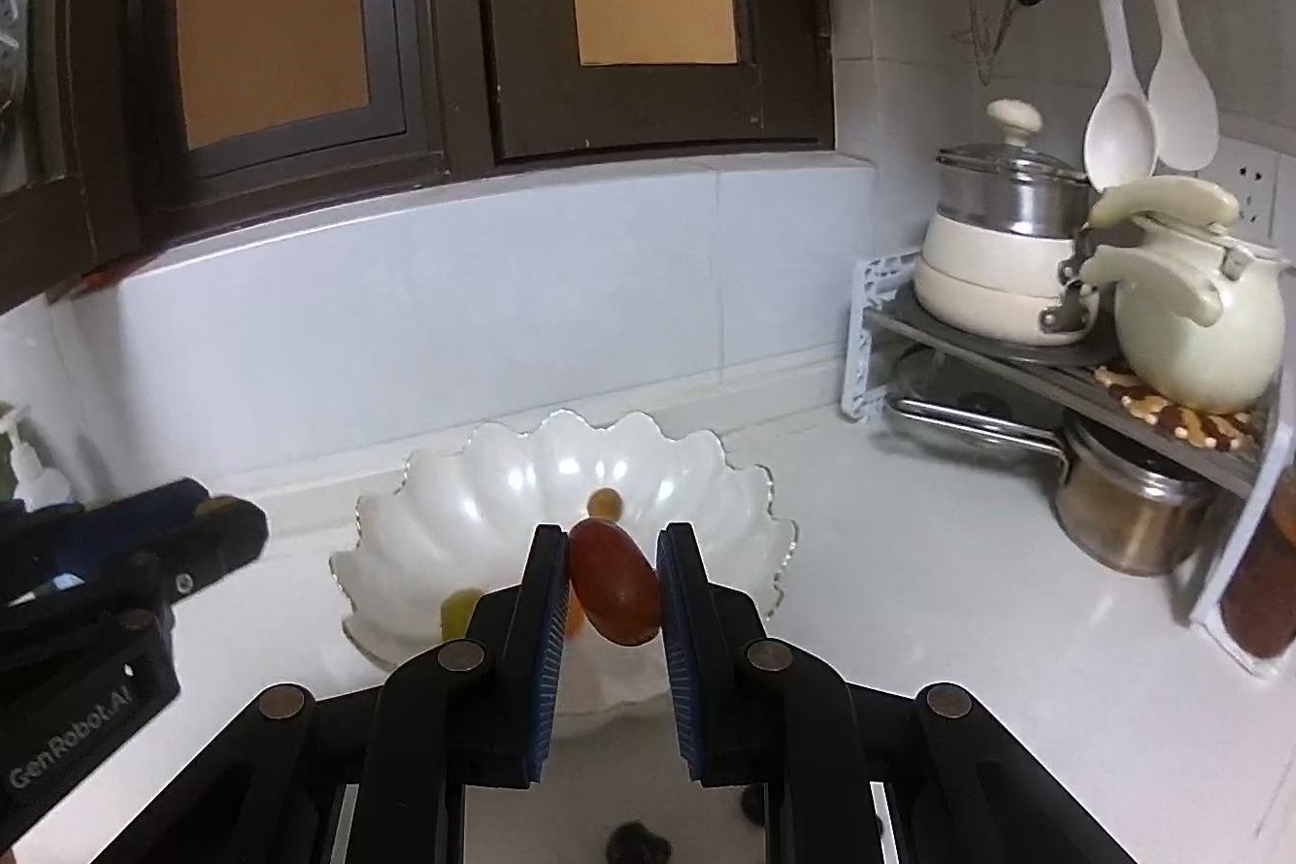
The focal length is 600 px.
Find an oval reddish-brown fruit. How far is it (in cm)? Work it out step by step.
Location: (611, 573)
Opposite edges: (579, 600), (648, 563)
Span in the image = sqrt((648 - 579)^2 + (600 - 563)^2) = 78 px
True span ≈ 1.6 cm
Distance = focal length * true span / span in the image = 600 * 1.6 / 78 = 12.3 cm
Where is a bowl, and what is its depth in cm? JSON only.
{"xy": [459, 520], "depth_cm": 43.4}
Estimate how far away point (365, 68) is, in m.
0.48
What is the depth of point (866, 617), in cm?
34.5
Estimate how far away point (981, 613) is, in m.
0.33
